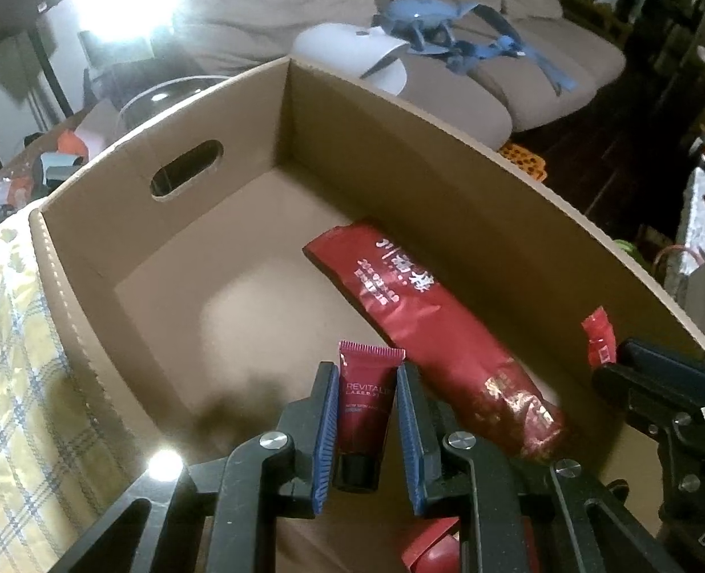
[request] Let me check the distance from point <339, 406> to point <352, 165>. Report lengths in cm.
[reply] 22cm.
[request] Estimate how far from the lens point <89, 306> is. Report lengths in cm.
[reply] 17cm.
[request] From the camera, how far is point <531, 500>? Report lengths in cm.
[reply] 6cm.
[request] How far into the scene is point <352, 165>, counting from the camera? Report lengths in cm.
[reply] 28cm.
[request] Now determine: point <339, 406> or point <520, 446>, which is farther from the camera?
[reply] Point <520, 446>.
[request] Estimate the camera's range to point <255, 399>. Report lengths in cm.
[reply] 22cm.
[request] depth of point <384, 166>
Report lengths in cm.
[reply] 25cm.
